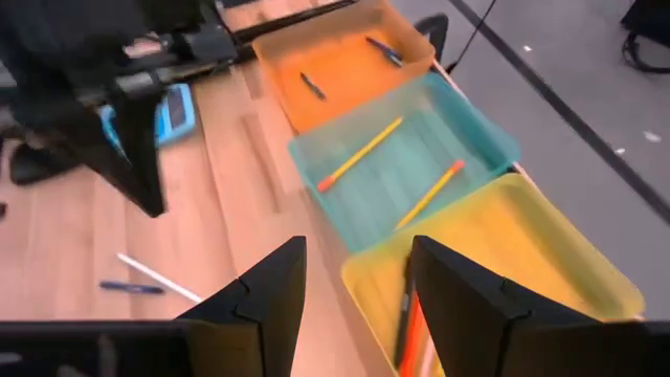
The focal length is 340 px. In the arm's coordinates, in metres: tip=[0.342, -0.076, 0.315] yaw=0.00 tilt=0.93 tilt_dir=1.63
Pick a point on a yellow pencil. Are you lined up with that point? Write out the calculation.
Yellow pencil: pixel (325, 184)
Going straight down, the gripper lands at: (368, 361)
Gap right in the image ~ -0.051 m
Gap up in the image ~ 0.233 m
Image right, in the arm's axes = (cos(yaw), sin(yaw)) = (cos(0.00), sin(0.00)) = (1.000, 0.000)
Image up, in the arm's axes = (-sin(yaw), cos(yaw)) = (0.000, 1.000)
Move = gap right * image right + gap up * image up = -0.051 * (1.000, 0.000) + 0.233 * (0.000, 1.000) = (-0.051, 0.233) m
New position = tip + move = (0.342, -0.076) + (-0.051, 0.233) = (0.291, 0.157) m
Distance to move = sqrt((-0.051)**2 + 0.233**2) = 0.239 m
Lined up (within 0.02 m)? 0.239 >= 0.02, so no
